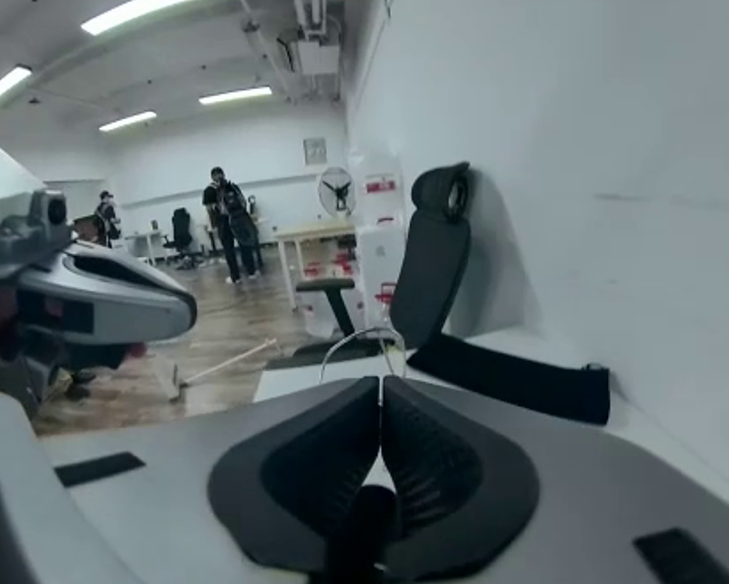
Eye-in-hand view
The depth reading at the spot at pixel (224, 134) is 4.29 meters.
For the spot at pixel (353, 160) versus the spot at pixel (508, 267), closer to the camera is the spot at pixel (508, 267).
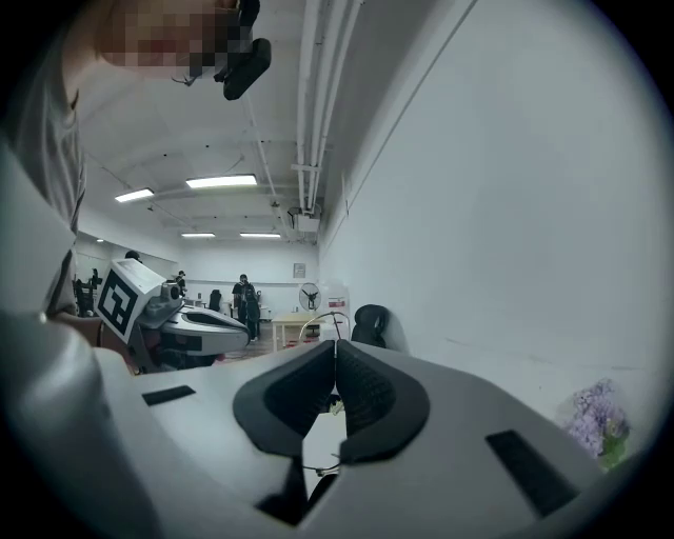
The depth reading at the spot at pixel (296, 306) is 5.05 meters.
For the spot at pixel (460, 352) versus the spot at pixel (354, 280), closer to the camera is the spot at pixel (460, 352).
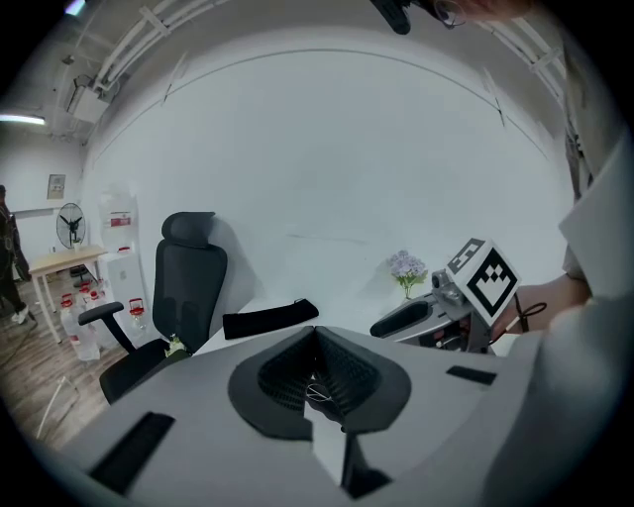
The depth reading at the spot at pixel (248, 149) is 0.55 meters.
